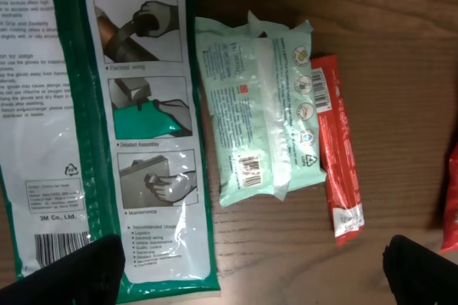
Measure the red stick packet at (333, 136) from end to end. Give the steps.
Physical size: about 15.4 cm
Endpoints: (320, 56), (350, 238)
Size in pixels = sqrt((350 - 320)^2 + (238 - 56)^2) = 184 px
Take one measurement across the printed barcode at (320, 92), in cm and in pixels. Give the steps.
Physical size: about 3.1 cm
Endpoints: (315, 68), (324, 110)
Size in pixels = sqrt((324 - 315)^2 + (110 - 68)^2) = 43 px
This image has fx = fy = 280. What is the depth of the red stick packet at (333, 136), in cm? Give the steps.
Depth = focal length * physical size / size in pixels = 280 * 15.4 / 184 = 23.4 cm
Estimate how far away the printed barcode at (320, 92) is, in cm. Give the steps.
Depth = focal length * physical size / size in pixels = 280 * 3.1 / 43 = 20.2 cm
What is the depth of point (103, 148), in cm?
17.7
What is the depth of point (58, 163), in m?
0.177
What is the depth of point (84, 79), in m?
0.169
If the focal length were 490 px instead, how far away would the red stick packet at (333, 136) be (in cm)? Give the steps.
Depth = focal length * physical size / size in pixels = 490 * 15.4 / 184 = 41.0 cm
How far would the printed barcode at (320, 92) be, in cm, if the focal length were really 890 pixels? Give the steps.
Depth = focal length * physical size / size in pixels = 890 * 3.1 / 43 = 64.2 cm
